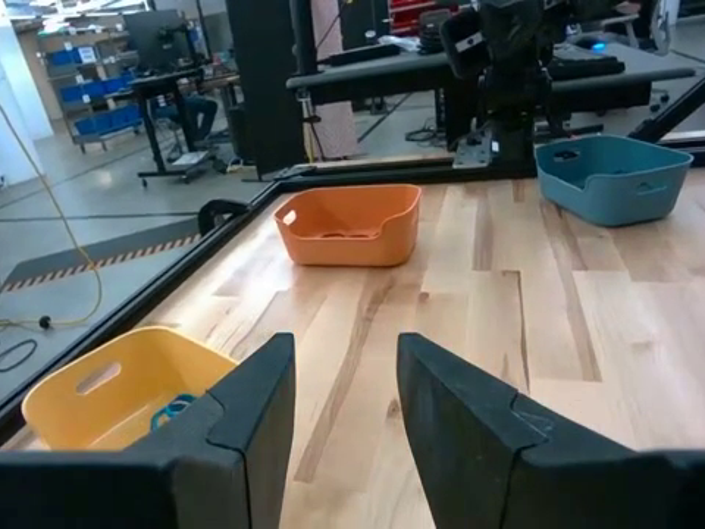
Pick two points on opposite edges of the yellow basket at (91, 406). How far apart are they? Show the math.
Real span ≈ 11.0 cm
Opposite edges: (42, 438), (199, 344)
Apparent span = √((199 - 42)² + (438 - 344)²) = 183 px
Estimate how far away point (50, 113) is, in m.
5.716
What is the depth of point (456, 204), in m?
0.624
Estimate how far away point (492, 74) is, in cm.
61.8
